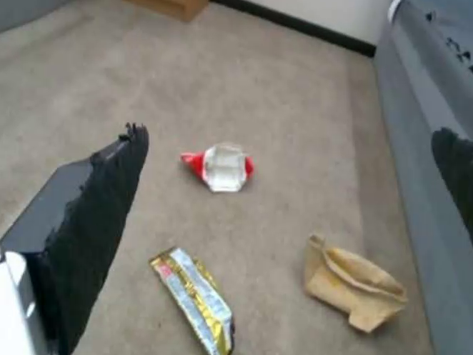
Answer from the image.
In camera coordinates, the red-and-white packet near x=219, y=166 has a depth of 76.0 cm.
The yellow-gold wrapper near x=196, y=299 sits 54.2 cm from the camera.
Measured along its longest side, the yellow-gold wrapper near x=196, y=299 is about 18.1 cm.
